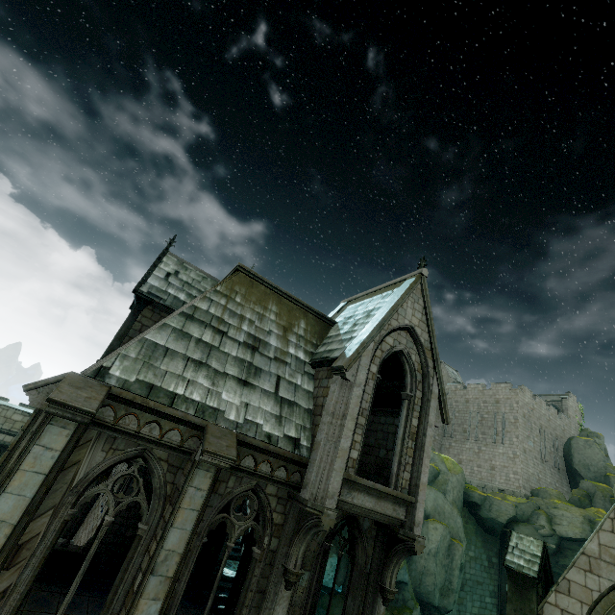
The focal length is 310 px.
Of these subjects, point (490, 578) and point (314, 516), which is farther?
point (490, 578)

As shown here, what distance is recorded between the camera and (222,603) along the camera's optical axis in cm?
1275

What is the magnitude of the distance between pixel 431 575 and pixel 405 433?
70.2 ft

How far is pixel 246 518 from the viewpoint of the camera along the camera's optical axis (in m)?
8.73

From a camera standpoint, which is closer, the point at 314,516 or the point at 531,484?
the point at 314,516

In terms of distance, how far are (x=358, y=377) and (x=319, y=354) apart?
244 centimetres

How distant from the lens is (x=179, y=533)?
23.5 ft

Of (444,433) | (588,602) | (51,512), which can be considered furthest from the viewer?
(444,433)

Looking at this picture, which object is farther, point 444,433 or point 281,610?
point 444,433

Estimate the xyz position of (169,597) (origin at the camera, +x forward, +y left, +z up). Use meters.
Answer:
(6.93, 3.11, -6.53)

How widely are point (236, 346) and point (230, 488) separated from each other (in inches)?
164

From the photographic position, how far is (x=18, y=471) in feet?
19.5

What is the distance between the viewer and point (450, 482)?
28234mm

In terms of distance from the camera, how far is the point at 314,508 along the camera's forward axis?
27.3 ft

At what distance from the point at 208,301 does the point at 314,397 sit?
5.13 meters

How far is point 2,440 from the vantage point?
19.1 metres

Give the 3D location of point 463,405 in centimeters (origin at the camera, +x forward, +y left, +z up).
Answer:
(4131, -2098, -1310)

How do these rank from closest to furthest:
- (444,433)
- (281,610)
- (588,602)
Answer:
(281,610), (588,602), (444,433)

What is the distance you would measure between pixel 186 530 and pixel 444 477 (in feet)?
93.5

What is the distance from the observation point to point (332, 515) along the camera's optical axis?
8367mm

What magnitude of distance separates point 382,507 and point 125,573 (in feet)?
23.2

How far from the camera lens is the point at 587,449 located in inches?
1432

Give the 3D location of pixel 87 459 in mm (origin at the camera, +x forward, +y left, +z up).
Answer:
(7074, 5051, -3504)
